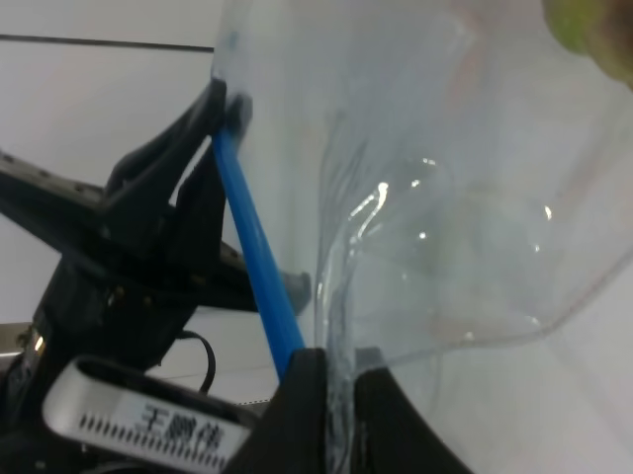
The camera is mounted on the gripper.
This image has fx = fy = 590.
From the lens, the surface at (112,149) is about 79.7 centimetres away.
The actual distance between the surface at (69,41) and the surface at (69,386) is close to 72.2 centimetres.
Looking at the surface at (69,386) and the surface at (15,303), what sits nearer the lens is the surface at (69,386).
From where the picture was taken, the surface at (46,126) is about 76.5 centimetres away.
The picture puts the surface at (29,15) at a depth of 70.0 centimetres.
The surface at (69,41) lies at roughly 72.4 centimetres from the camera.
